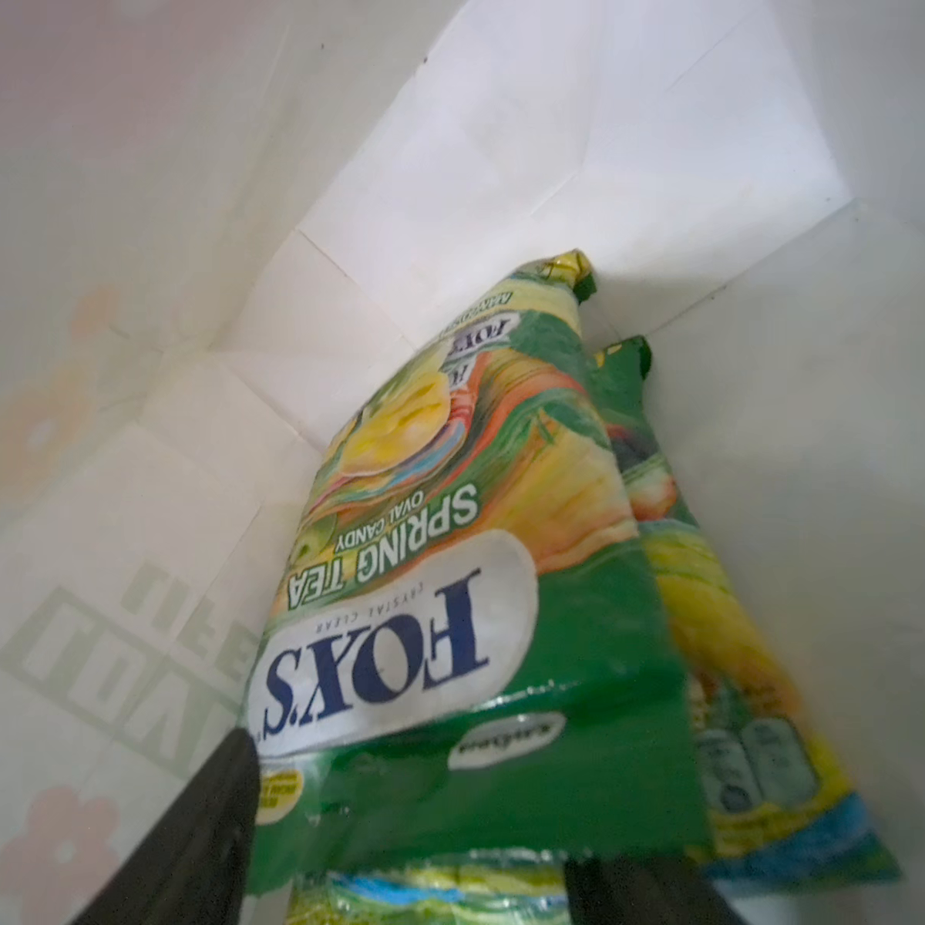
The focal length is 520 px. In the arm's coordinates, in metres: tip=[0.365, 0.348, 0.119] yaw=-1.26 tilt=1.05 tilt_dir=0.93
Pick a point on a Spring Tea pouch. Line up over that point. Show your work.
Spring Tea pouch: pixel (465, 711)
Where the gripper would land: (448, 748)
Error right in the image: about 0.004 m
Error up in the image: about 0.006 m
Image right, in the arm's axes = (cos(yaw), sin(yaw)) = (cos(-1.26), sin(-1.26)) = (0.306, -0.952)
Image up, in the arm's axes = (-sin(yaw), cos(yaw)) = (0.952, 0.306)
Move = error right * image right + error up * image up = 0.004 * (0.306, -0.952) + 0.006 * (0.952, 0.306) = (0.007, -0.002) m
Target = tip + move = (0.365, 0.348) + (0.007, -0.002) = (0.372, 0.346) m
Length of the move = sqrt(0.007^2 + (-0.002)^2) = 0.007 m
Lined up already (within 0.02 m)? 0.007 < 0.02, so yes
